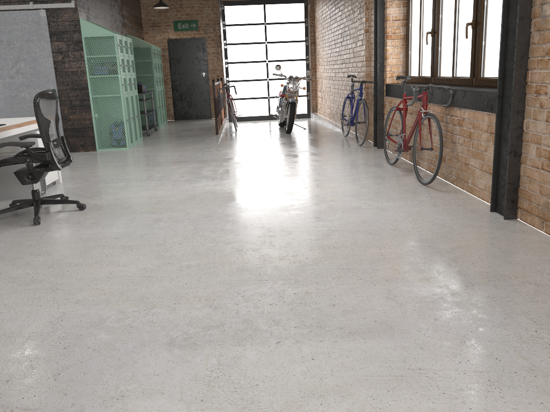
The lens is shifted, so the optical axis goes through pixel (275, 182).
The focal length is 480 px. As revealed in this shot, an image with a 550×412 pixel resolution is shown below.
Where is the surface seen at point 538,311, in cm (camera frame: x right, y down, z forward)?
(123, 60, 222)

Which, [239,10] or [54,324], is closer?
[54,324]

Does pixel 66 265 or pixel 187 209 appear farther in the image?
pixel 187 209

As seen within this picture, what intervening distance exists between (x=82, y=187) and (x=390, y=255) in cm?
365

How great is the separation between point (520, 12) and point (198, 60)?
10.1 metres

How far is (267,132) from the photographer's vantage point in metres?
9.65

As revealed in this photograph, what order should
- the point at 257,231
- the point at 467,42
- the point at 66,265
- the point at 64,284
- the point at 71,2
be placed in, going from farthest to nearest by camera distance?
1. the point at 71,2
2. the point at 467,42
3. the point at 257,231
4. the point at 66,265
5. the point at 64,284

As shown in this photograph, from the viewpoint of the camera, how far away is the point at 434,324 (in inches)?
84.3

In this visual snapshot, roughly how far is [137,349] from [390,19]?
559 centimetres

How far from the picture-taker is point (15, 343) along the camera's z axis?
2151mm

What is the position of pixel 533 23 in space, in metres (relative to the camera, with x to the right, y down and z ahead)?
(1.73, -1.06, 3.19)

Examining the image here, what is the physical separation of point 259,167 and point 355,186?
5.05 ft

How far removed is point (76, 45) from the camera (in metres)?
7.46

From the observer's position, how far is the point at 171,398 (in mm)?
1729

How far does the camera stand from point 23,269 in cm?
300

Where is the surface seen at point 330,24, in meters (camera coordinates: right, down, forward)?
(1.20, -3.39, 10.26)

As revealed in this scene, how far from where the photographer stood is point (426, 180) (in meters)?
4.58

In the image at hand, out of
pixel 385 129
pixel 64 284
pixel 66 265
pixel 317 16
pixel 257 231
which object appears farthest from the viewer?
pixel 317 16

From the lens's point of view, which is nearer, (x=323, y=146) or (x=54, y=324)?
(x=54, y=324)

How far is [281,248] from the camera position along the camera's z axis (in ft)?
10.3

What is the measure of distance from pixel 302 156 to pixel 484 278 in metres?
4.10

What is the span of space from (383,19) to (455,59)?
1.76 meters

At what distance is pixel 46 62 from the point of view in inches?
294
